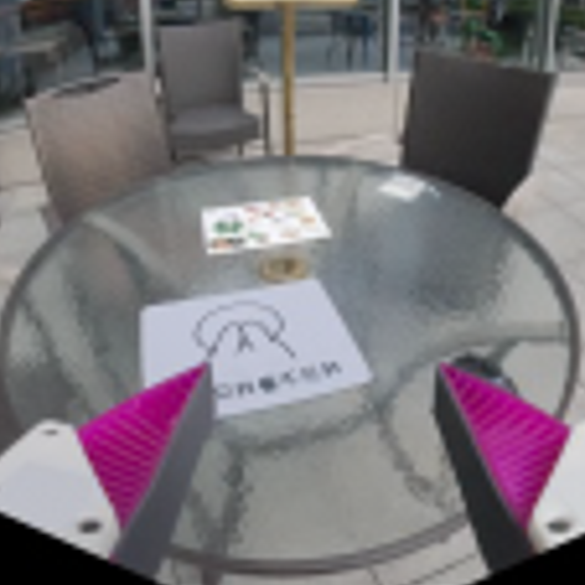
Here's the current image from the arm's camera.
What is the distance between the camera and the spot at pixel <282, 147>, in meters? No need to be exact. 3.1
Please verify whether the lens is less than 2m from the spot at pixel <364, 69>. No.
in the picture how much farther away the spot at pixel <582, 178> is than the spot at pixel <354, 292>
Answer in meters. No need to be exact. 2.0
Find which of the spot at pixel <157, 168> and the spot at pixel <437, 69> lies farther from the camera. spot at pixel <157, 168>
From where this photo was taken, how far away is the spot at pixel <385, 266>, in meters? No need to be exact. 0.7
